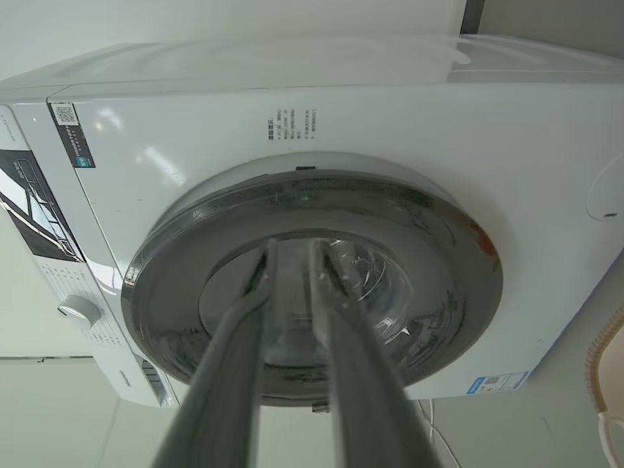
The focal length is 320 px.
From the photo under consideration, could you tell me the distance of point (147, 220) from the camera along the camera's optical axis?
36.0 cm

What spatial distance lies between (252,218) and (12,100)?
0.25 m

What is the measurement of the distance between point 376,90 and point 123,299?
36.5cm

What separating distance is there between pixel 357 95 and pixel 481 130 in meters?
0.14

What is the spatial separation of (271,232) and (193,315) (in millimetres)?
187

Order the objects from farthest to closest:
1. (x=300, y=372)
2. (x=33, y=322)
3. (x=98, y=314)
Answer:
(x=33, y=322) > (x=300, y=372) > (x=98, y=314)

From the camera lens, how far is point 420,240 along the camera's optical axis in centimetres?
35.5

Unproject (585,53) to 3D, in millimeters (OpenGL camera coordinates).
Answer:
(423, 279, -498)

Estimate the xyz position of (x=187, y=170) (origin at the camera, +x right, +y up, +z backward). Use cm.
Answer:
(-13.2, 6.7, -32.9)

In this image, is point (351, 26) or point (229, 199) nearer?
point (229, 199)

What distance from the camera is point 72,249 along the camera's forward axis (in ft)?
1.27

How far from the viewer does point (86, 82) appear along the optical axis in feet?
1.02

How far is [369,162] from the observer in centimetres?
32.4

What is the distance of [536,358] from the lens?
64.1 centimetres

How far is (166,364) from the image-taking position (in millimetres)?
459

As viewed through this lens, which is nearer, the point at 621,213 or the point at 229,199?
the point at 229,199

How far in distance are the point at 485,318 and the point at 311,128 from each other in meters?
0.35

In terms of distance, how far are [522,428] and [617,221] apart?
0.55 meters

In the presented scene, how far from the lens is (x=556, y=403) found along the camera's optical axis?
64.0 cm

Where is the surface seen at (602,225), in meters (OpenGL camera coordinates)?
(0.391, 0.012, -0.443)

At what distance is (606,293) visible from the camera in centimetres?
52.4

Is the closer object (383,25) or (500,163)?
(500,163)

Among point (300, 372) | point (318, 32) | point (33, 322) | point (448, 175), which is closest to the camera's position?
point (448, 175)
